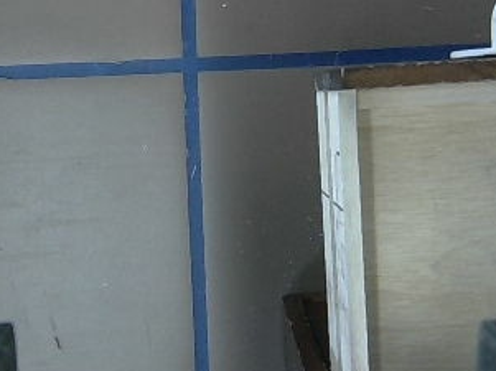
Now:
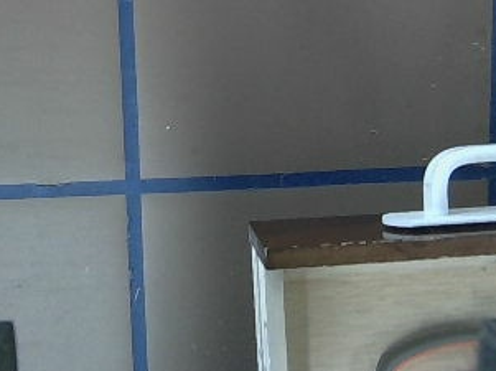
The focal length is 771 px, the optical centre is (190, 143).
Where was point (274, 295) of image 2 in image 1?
[347, 122]
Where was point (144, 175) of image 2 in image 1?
[201, 53]
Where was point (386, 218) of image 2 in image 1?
[454, 54]
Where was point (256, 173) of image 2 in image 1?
[311, 51]
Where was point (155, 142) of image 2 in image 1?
[212, 20]
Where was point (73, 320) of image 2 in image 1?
[131, 197]
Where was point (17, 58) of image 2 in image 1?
out of view
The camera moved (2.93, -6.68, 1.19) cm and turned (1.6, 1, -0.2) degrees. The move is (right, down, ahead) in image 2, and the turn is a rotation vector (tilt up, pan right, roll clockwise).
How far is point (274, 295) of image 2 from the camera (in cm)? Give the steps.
In image 1: (347, 122)
Lens distortion: small
With the camera's turn undone = (347, 122) rotated by (-1.6, -1, 0.2) degrees = (333, 144)
Parallax in y = 144 - 295 = -151 px
Pixels from centre = 144 - 143 = 1 px
Depth = (focal length * move down - pixels from centre * move ahead) / parallax = (771 * (-6.68) - 1 * 1.19) / (-151) = (-5150.28 - 1.19) / (-151) = -5151.47 / (-151) = 34.1 cm
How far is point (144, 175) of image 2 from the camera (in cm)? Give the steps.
In image 1: (201, 53)
Lens distortion: small
With the camera's turn undone = (201, 53) rotated by (-1.6, -1, 0.2) degrees = (188, 75)
Parallax in y = 75 - 175 = -100 px
Pixels from centre = 75 - 143 = -68 px
Depth = (focal length * move down - pixels from centre * move ahead) / parallax = (771 * (-6.68) - (-68) * 1.19) / (-100) = (-5150.28 - (-80.92)) / (-100) = -5069.36 / (-100) = 50.7 cm
